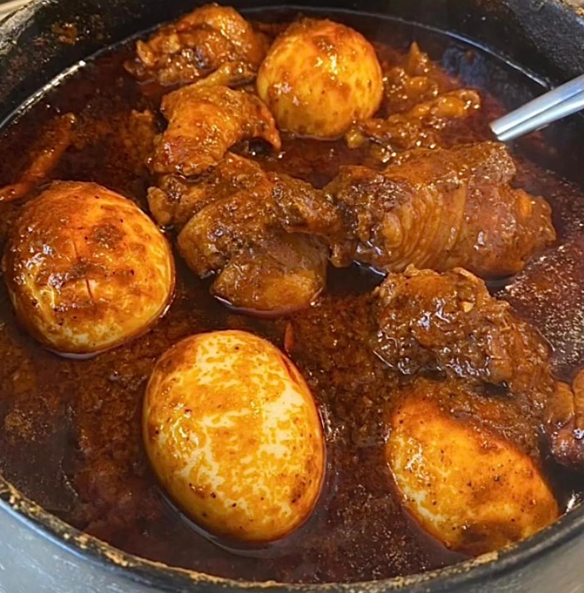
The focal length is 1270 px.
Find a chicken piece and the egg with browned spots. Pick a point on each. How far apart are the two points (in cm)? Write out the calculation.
Chicken piece: at (440, 213), depth: about 38.2 cm
Egg with browned spots: at (234, 436), depth: about 32.5 cm
Gap in the image plane: about 8.5 cm
Depth gap = 38.2 - 32.5 = 5.7 cm
Distance = sqrt(gap in the image plane^2 + depth gap^2) = sqrt(8.5^2 + 5.7^2) = 10.2 cm
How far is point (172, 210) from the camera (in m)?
0.389
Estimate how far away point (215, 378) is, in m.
0.335
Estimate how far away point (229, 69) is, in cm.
44.0
